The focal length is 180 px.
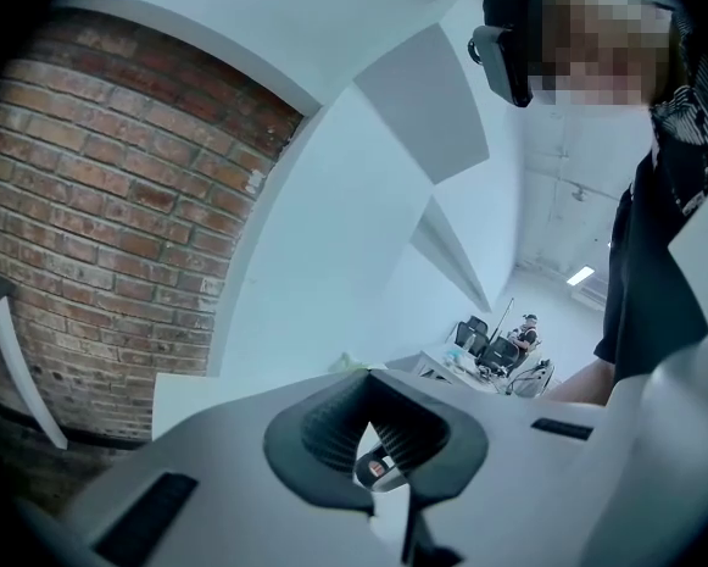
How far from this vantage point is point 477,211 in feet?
2.802

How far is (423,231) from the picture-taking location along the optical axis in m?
0.867

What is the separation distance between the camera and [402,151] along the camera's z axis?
0.379 metres

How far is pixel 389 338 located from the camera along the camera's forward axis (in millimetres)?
1116

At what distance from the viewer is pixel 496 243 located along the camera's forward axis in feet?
4.640

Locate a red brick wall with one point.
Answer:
(100, 215)

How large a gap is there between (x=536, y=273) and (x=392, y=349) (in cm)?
461.1

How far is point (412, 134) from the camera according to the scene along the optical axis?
34.7cm

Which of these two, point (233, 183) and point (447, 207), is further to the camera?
point (447, 207)

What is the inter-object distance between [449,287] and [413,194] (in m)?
1.169

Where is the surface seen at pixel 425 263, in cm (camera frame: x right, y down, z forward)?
(41.3, -11.3, 101.1)

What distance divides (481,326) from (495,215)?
1456 millimetres

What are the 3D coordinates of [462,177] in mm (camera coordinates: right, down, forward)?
(449, -447, 635)

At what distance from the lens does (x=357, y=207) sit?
378 mm

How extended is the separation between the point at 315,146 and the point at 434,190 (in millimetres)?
441

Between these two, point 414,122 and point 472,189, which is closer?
point 414,122

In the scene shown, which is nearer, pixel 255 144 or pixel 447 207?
pixel 255 144

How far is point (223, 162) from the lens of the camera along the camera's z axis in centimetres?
31.3
